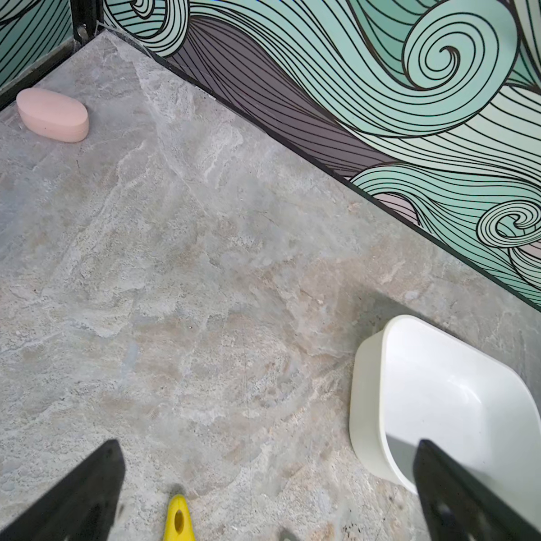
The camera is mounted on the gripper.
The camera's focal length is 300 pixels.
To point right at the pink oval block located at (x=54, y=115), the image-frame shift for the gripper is up.
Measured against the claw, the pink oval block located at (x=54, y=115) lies left.
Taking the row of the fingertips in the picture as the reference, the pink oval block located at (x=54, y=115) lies above it.
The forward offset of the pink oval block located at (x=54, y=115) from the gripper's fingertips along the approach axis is 10.9 inches.
